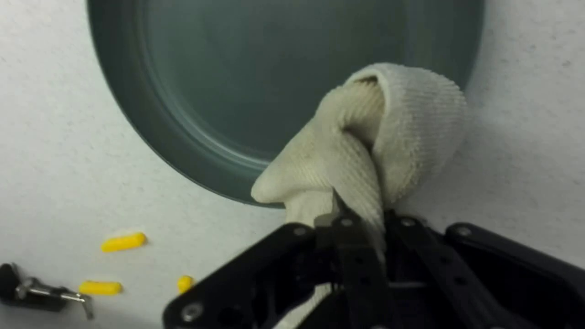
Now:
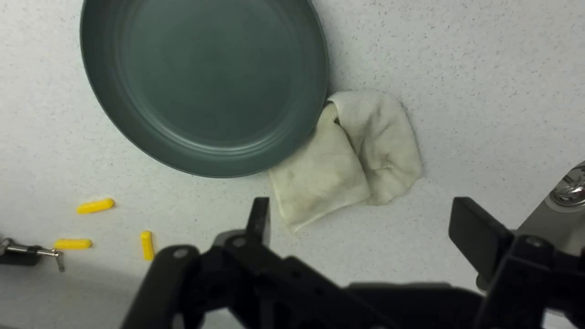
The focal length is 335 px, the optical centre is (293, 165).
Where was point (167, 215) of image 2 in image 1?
[211, 257]
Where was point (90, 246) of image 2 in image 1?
[120, 291]
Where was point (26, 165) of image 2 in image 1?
[44, 190]
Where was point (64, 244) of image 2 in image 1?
[90, 288]
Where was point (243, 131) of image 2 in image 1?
hidden
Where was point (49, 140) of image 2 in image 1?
[68, 158]
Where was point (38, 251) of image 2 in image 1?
[62, 295]
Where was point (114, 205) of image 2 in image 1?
[146, 242]
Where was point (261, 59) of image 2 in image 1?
[349, 22]
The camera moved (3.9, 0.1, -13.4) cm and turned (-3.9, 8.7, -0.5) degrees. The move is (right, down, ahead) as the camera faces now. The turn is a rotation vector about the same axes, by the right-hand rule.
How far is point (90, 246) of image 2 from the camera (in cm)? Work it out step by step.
In image 1: (120, 291)
Lens distortion: small
With the camera's turn undone = (120, 291) rotated by (3.9, -8.7, 0.5) degrees = (54, 274)
Disparity in x = 54 - 90 = -36 px
Pixels from centre = 54 - 293 = -239 px
Depth = (focal length × move right - pixels from centre × move ahead) / disparity = (335 × 3.9 - (-239) × (-13.4)) / (-36) = (1306.5 - 3202.6) / (-36) = -1896.1 / (-36) = 52.7 cm
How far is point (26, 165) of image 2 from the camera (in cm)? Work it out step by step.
In image 1: (44, 190)
Lens distortion: small
With the camera's turn undone = (44, 190) rotated by (3.9, -8.7, 0.5) degrees = (-45, 166)
Disparity in x = -45 - 26 = -71 px
Pixels from centre = -45 - 293 = -338 px
Depth = (focal length × move right - pixels from centre × move ahead) / disparity = (335 × 3.9 - (-338) × (-13.4)) / (-71) = (1306.5 - 4529.2) / (-71) = -3222.7 / (-71) = 45.4 cm
